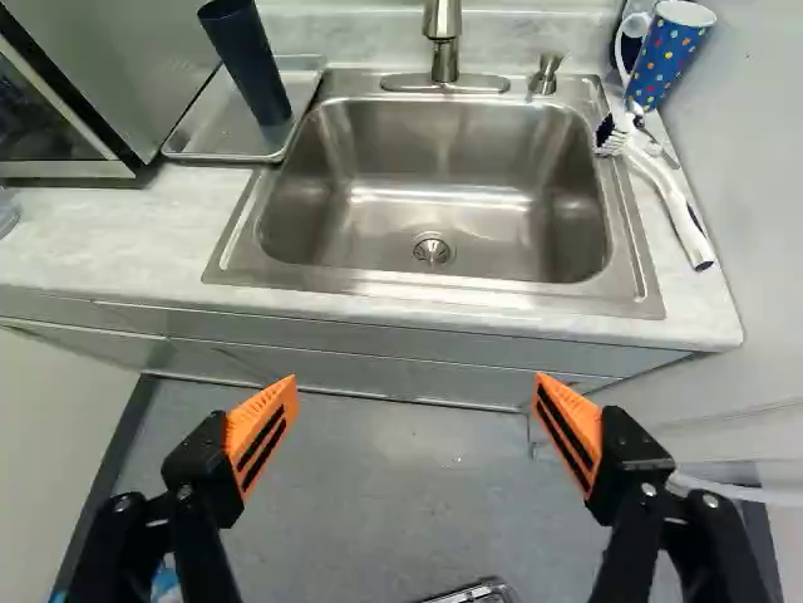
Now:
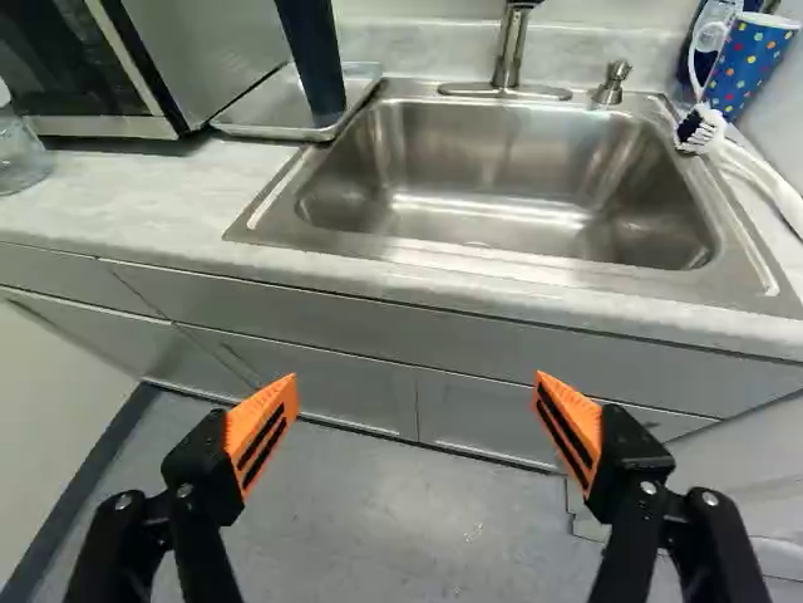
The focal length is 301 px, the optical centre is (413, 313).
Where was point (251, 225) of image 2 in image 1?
[224, 264]
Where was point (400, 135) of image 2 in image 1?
[349, 131]
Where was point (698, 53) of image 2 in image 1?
[625, 40]
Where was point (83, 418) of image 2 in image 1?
[97, 414]
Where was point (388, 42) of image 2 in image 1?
[325, 30]
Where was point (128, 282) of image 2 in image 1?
[123, 316]
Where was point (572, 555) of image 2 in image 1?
[534, 474]
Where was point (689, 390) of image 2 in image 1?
[590, 364]
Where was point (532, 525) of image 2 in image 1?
[500, 455]
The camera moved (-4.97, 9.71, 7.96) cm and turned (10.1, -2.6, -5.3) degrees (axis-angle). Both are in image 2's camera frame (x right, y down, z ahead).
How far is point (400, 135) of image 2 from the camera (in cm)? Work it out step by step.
Same point in image 1: (349, 131)
Lens distortion: small
Corrected for the turn = (349, 131) rotated by (-10.1, 2.6, 5.3) degrees = (381, 194)
Disparity in y = 194 − 135 = 59 px
Pixels from centre = 194 − 313 = -119 px
Depth = (focal length × move down − pixels from centre × move ahead) ÷ disparity = (301 × 9.71 − (-119) × 7.96) ÷ 59 = (2922.71 − (-947.24)) ÷ 59 = 3869.95 ÷ 59 = 65.6 cm
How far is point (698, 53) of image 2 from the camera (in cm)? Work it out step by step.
Same point in image 1: (625, 40)
Lens distortion: too large to triangulate
Depth ≈ 49.8 cm
